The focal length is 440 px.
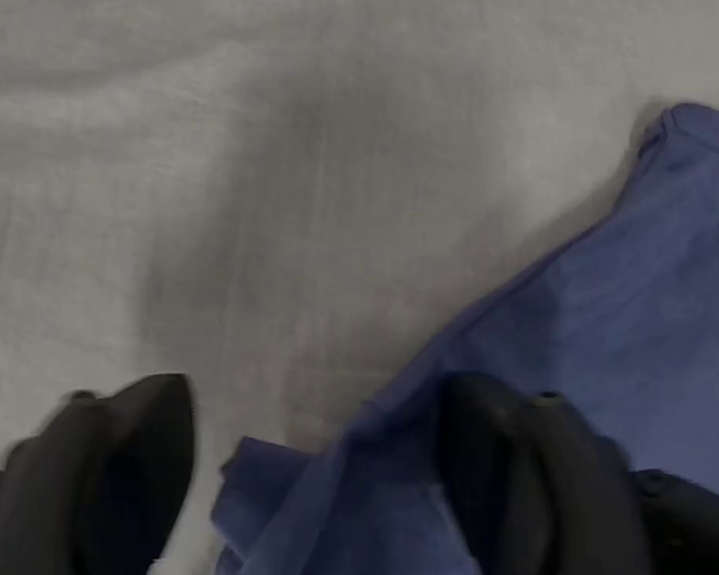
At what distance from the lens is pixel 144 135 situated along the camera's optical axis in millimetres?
140

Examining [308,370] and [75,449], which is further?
[308,370]

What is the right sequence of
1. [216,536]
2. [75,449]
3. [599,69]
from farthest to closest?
[599,69], [216,536], [75,449]

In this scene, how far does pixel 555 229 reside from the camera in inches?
5.86

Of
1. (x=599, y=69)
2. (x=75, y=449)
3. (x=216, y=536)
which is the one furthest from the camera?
(x=599, y=69)

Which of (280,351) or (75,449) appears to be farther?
(280,351)

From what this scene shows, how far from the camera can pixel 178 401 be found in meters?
0.12

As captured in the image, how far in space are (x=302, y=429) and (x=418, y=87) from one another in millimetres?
124

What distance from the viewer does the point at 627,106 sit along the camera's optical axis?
0.16 metres

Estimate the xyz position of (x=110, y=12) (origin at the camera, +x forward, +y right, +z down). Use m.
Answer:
(0.144, -0.108, -0.115)

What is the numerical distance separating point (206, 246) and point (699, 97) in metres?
0.23

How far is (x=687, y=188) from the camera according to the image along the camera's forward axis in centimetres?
13.9

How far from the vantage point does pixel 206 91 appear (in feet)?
0.47

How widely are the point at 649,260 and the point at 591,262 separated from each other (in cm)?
2.7

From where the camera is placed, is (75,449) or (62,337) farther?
(62,337)

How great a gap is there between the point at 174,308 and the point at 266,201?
4.6cm

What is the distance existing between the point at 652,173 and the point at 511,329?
0.08 metres

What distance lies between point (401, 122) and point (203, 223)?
77 millimetres

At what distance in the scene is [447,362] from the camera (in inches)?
5.61

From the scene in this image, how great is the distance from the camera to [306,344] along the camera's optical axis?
0.14m

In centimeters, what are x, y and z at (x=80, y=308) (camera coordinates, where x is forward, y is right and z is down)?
(13.2, -9.3, 1.2)

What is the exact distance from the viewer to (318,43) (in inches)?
5.83

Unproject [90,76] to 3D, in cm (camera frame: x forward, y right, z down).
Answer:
(14.1, -10.9, -8.0)
